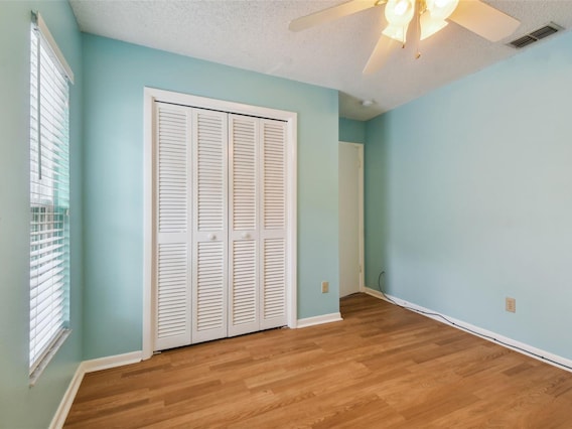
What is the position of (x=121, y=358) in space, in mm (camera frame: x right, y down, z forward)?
(-1269, 1107, 2097)

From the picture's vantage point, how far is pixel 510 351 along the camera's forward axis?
2236mm

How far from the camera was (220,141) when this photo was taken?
246cm

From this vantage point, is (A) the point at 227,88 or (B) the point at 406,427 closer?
(B) the point at 406,427

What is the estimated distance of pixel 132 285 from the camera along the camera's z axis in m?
2.14

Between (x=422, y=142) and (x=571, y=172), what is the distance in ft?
4.56

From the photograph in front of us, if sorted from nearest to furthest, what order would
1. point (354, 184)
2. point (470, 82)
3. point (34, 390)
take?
point (34, 390) → point (470, 82) → point (354, 184)

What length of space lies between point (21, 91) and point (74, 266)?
1.15 m

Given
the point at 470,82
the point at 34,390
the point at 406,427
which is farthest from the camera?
the point at 470,82

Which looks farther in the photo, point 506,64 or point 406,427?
point 506,64

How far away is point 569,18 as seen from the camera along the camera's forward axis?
1829 millimetres

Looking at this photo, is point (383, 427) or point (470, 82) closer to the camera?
point (383, 427)

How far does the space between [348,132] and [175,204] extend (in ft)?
8.81

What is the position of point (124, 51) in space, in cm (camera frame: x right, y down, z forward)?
(-127, -128, 215)

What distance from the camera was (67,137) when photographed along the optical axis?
170 centimetres

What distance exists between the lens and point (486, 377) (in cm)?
189

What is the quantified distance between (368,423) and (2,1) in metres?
2.47

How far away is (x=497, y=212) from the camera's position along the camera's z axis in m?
2.43

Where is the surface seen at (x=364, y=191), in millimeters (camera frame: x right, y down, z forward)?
(1164, -338, 3986)

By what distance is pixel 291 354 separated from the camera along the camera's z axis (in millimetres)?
2215

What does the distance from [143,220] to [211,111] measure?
1.12m

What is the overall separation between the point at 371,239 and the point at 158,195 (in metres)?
2.89

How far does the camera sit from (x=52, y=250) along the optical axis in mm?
1507
